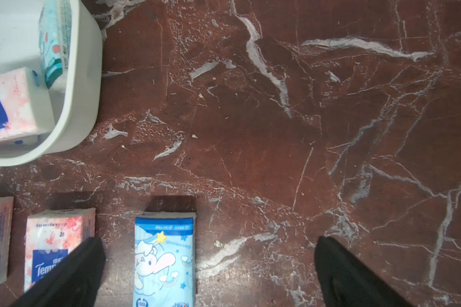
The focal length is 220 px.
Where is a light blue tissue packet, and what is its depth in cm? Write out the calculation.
Pixel: (163, 251)
Endpoints: (134, 264), (193, 264)
Size in the image = 193 − 134 = 59 px
Actual size ≈ 5.1 cm
Depth = focal length × actual size / size in the image = 220 × 5.1 / 59 = 19.0 cm
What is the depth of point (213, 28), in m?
0.24
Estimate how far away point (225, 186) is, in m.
0.23
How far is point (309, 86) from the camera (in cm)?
23.2
